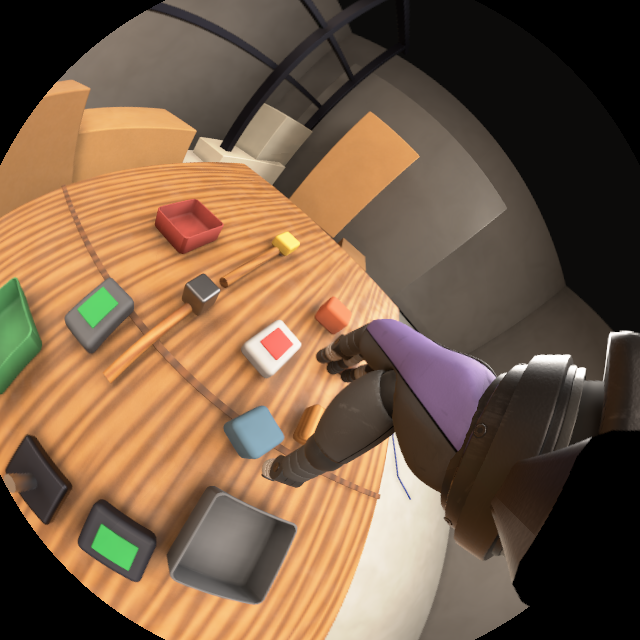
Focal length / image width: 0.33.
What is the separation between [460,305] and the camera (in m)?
2.70

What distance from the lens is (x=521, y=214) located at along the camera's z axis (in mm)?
1673

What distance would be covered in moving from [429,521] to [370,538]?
882mm

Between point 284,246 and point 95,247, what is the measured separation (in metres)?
0.39

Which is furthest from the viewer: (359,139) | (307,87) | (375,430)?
(307,87)

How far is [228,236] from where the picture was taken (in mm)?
401

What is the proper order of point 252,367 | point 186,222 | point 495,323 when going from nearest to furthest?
point 252,367
point 186,222
point 495,323

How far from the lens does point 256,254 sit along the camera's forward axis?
43.0 cm

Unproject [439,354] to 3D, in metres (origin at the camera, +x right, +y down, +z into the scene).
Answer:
(0.043, 0.012, 0.068)

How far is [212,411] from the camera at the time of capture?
0.724ft

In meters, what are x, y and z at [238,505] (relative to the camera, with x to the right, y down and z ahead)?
(-0.093, 0.212, 0.167)

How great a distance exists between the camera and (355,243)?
1955 millimetres

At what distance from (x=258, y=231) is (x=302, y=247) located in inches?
5.53

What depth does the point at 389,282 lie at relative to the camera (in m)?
2.06

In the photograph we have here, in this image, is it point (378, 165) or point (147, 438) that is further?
point (378, 165)

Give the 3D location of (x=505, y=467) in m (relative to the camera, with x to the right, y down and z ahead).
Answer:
(0.036, 0.029, 0.023)

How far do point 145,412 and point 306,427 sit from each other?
202mm

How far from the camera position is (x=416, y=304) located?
294.9cm

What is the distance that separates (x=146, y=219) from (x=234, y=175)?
1.384 ft

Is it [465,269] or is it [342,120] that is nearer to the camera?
[342,120]

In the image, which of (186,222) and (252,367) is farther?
(186,222)

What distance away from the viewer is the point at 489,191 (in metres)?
1.23

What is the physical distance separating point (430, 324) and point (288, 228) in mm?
3068
